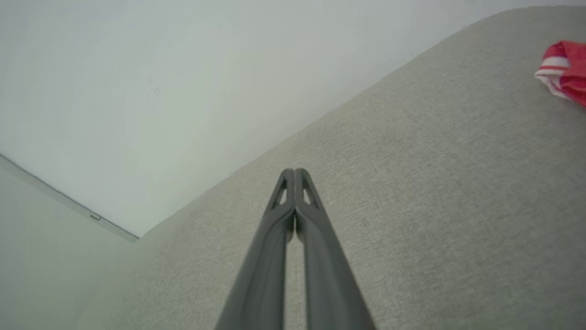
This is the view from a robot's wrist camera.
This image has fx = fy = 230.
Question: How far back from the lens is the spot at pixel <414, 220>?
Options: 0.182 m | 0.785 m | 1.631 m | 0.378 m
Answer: 0.182 m

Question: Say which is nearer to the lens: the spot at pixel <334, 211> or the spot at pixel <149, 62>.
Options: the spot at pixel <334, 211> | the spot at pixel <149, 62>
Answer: the spot at pixel <334, 211>

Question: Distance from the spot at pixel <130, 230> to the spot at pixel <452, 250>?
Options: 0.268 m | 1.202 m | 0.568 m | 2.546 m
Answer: 1.202 m

